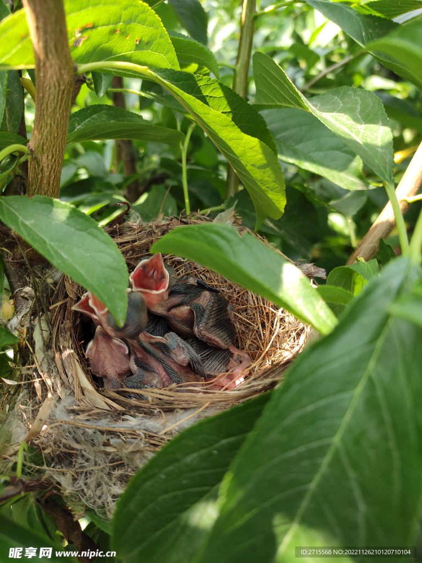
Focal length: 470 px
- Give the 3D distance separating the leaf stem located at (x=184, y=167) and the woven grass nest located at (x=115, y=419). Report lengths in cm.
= 9.9
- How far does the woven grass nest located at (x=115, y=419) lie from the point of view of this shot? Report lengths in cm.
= 13.3
